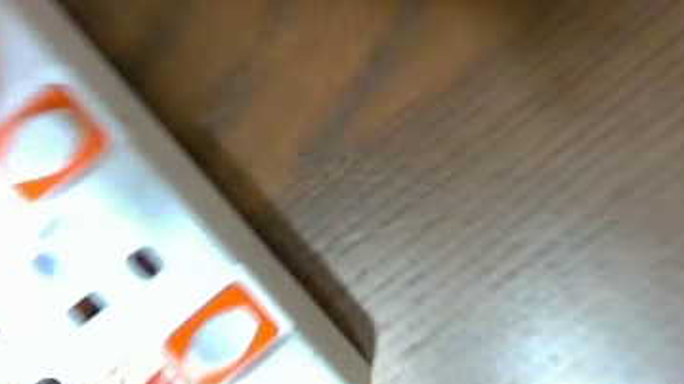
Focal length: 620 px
<question>Report the depth value at the spot at pixel column 650, row 342. Report lengths in centimetres. Tell me briefly.</question>
<answer>15.1 cm, roughly.</answer>
<question>Identify whichever of the spot at pixel column 293, row 268 and the red-marked switches at column 41, row 148 lies farther from the camera. Tell me briefly.</question>
<answer>It's the spot at pixel column 293, row 268.</answer>
<question>Roughly how far is the red-marked switches at column 41, row 148 from the spot at pixel column 560, row 203 in the actual scene? Report lengths in centimetres. Tell me briefly.</question>
<answer>It's about 11.3 cm.</answer>
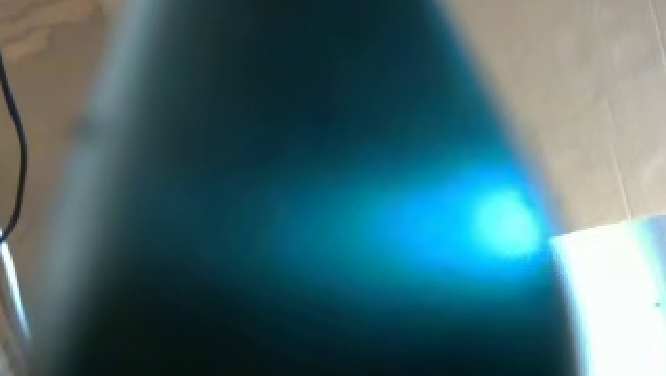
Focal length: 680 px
<question>Report the depth value at the spot at pixel column 631, row 218. Report lengths in centimetres. Tell me briefly.</question>
<answer>93.1 cm, roughly.</answer>
<question>Identify whichever of the spot at pixel column 660, row 370 and the spot at pixel column 113, row 11 lies farther from the camera. Tell me briefly.</question>
<answer>It's the spot at pixel column 660, row 370.</answer>
<question>Roughly how far is the spot at pixel column 113, row 11 from the spot at pixel column 660, row 370 in the actual scene? Report lengths in centimetres. Tell me briefly.</question>
<answer>It's about 390.3 cm.</answer>
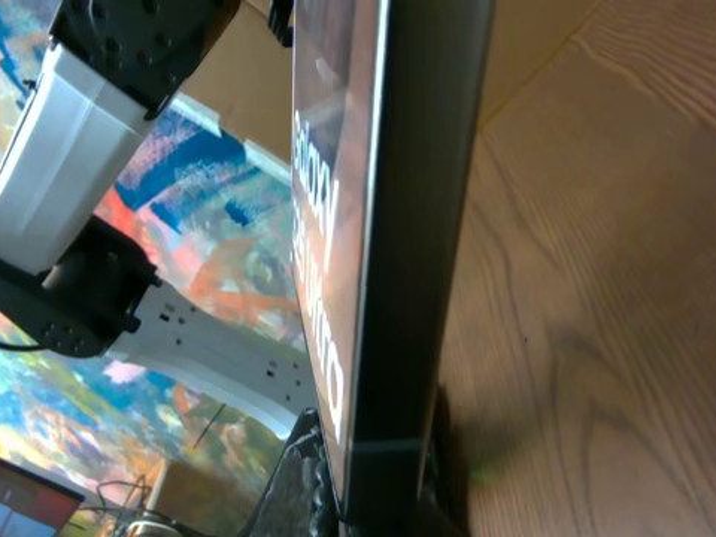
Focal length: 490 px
<question>Report the depth value at the spot at pixel column 94, row 407. Report lengths in centimetres. Tell me briefly.</question>
<answer>140.6 cm, roughly.</answer>
<question>Identify whichever of the spot at pixel column 543, row 196 and the spot at pixel column 84, row 99 lies farther from the camera. Tell me briefly.</question>
<answer>It's the spot at pixel column 543, row 196.</answer>
<question>Roughly how far is the spot at pixel column 206, row 303 from the spot at pixel column 94, row 407 in the actual scene? Report lengths in centimetres. Tell me briefly.</question>
<answer>It's about 60.3 cm.</answer>
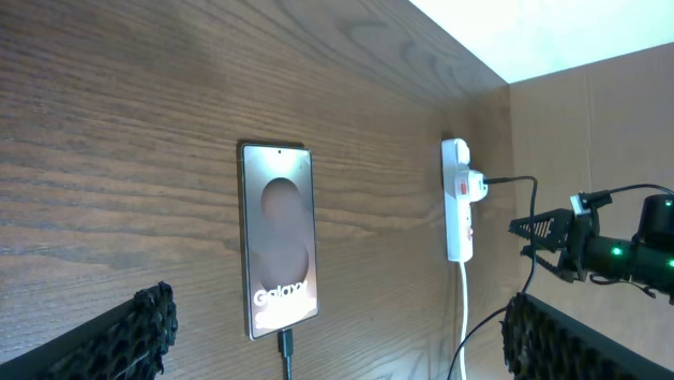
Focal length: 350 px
<question>Report the depth value at the phone at column 281, row 237. Report lengths in centimetres. Tell me briefly.</question>
<answer>31.0 cm, roughly.</answer>
<question>Identify whichever of the socket at column 457, row 200 and the spot at pixel column 345, row 351 lies farther from the camera. Tell me briefly.</question>
<answer>It's the socket at column 457, row 200.</answer>
<question>Roughly how far is the spot at pixel column 185, row 99 from the phone at column 281, row 237 in the actual scene? Report lengths in centimetres. Tell me briefly.</question>
<answer>It's about 13.7 cm.</answer>
